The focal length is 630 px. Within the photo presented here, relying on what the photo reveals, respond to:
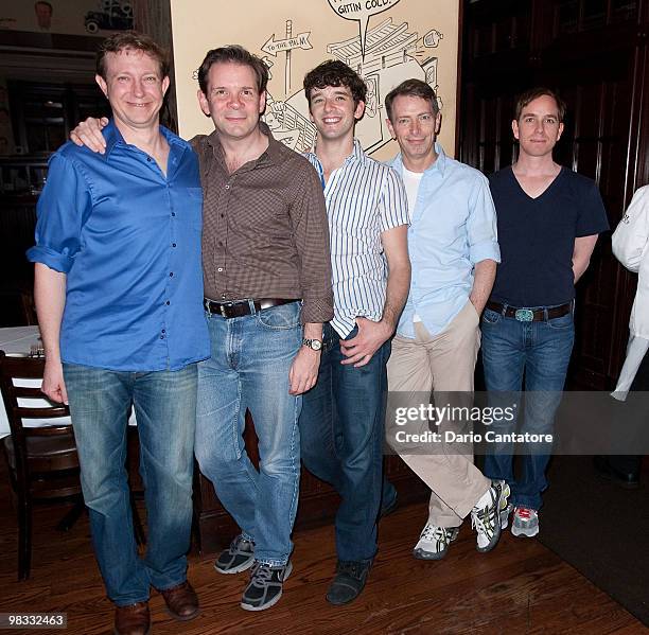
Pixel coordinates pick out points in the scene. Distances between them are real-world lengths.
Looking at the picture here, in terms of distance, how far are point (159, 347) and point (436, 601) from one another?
1244mm

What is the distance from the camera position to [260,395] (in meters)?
1.95

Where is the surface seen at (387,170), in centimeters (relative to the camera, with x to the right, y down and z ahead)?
(20, -46, 199)

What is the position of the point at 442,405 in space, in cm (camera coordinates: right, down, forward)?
(42, 31, 225)

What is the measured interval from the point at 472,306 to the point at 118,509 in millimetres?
1305

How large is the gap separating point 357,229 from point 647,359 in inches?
64.6

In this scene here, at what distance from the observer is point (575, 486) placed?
2.88 meters

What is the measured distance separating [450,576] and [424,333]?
2.86ft

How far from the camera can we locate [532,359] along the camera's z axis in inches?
93.3

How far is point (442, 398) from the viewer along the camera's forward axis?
2232 mm

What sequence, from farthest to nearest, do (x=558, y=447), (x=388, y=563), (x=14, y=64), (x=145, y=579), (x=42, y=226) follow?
(x=14, y=64), (x=558, y=447), (x=388, y=563), (x=145, y=579), (x=42, y=226)

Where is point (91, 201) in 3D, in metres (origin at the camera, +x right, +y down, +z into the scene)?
(-0.61, -0.30, 1.67)

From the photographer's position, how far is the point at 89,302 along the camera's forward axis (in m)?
1.72

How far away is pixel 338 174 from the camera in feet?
6.45

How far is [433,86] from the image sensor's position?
103 inches

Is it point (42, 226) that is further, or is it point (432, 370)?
point (432, 370)

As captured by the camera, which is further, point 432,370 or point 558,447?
point 558,447

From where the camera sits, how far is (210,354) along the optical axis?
191 centimetres

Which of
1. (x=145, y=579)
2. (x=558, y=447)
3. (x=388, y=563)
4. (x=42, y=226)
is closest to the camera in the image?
(x=42, y=226)

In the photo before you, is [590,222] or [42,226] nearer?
[42,226]

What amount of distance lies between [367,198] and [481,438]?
6.05 ft

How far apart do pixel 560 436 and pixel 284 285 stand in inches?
85.3

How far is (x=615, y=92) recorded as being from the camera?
363 centimetres
